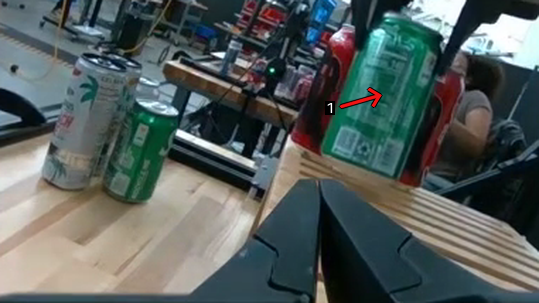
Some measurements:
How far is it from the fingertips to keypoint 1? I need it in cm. Roughly 25.3cm.
